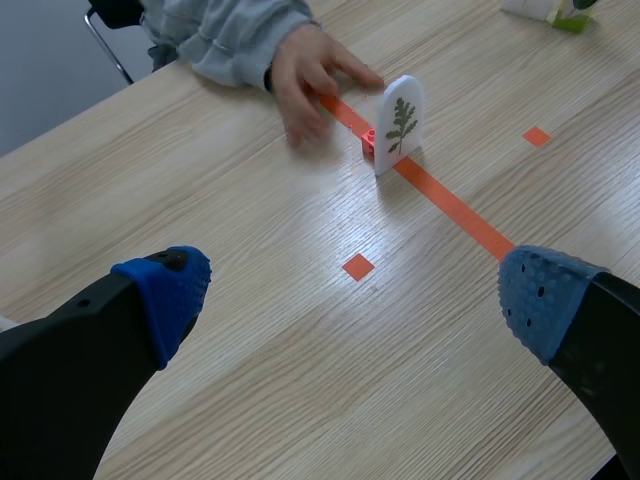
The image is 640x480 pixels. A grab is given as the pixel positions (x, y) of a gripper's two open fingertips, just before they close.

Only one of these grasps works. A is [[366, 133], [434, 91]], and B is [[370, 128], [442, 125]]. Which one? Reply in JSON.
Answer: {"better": "A", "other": "slips"}

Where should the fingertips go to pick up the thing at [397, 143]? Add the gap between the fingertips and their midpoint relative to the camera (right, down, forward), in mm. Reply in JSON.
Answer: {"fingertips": [[362, 113], [433, 113]], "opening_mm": 58, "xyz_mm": [61, -113, 327]}

